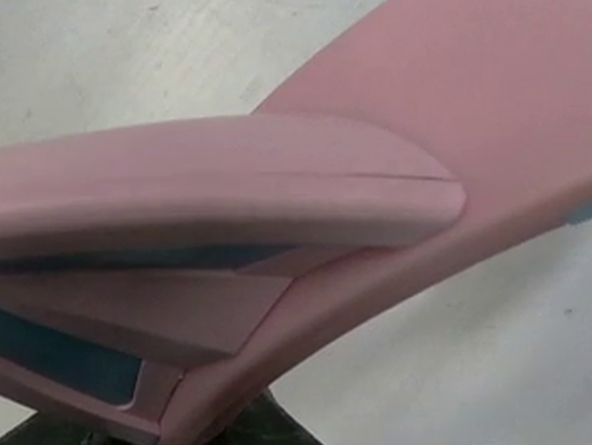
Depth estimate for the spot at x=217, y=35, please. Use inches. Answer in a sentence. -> The spot at x=217, y=35 lies at roughly 10.9 inches from the camera.
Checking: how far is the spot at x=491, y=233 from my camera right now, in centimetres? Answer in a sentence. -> The depth of the spot at x=491, y=233 is 6.9 centimetres.
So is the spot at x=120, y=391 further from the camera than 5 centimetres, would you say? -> yes
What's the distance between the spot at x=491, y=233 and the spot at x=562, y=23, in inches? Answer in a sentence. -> The estimated distance from the spot at x=562, y=23 to the spot at x=491, y=233 is 0.7 inches.
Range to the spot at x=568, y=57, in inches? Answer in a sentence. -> Along the camera's viewing axis, the spot at x=568, y=57 is 2.6 inches out.
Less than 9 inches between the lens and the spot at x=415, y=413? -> no
